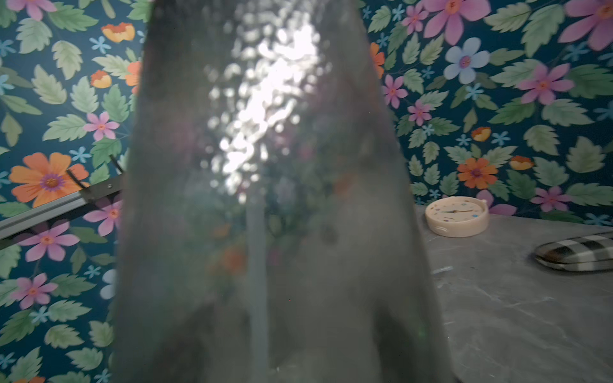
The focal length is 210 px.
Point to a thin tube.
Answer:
(256, 281)

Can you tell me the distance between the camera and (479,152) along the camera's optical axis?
52.8 centimetres

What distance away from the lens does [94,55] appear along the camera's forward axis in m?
0.459

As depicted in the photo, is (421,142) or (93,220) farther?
(421,142)

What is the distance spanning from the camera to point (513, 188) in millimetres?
504

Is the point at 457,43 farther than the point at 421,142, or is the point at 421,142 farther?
the point at 421,142

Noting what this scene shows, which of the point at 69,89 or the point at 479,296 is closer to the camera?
the point at 479,296

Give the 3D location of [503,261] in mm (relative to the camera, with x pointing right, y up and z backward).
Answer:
(379, -118, -390)

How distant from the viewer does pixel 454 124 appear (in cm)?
54.4

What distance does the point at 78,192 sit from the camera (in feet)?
1.522

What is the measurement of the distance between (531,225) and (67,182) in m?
0.984

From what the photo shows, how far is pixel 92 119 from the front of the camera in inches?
18.59

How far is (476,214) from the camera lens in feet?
1.527

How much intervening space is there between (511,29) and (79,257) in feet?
3.287

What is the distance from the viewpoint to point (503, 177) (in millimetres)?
509

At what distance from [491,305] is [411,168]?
42.3 centimetres

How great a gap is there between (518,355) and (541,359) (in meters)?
0.020

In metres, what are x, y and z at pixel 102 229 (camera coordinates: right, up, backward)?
(-0.454, -0.080, -0.498)
